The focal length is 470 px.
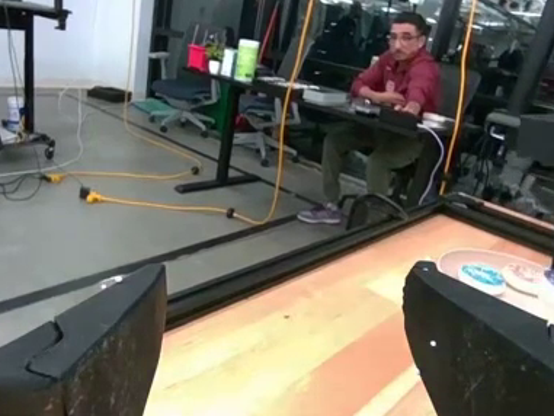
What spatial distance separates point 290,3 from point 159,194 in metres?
1.857

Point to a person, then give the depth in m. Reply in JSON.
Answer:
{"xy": [400, 85], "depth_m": 2.276}

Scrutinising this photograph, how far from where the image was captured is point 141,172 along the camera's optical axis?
2.989m

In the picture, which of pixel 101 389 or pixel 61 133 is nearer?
pixel 101 389

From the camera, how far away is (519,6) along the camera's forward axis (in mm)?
3065

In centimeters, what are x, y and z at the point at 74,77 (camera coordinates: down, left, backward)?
(-109.8, 170.5, -384.2)

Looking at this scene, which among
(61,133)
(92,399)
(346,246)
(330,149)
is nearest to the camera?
(92,399)

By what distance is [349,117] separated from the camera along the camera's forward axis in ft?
6.775

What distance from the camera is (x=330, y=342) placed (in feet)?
1.342

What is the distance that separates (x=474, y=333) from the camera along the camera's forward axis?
0.262ft

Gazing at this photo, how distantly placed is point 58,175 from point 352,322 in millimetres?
2609

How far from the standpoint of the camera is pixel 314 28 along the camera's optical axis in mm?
3614

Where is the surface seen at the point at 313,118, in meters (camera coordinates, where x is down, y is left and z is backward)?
(-0.494, -0.196, -2.622)

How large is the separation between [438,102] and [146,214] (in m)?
1.537

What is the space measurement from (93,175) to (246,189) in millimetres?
949

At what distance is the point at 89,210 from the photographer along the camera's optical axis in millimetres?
2333

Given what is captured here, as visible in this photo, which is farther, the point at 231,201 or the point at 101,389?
the point at 231,201

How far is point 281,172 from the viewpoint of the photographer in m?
3.256
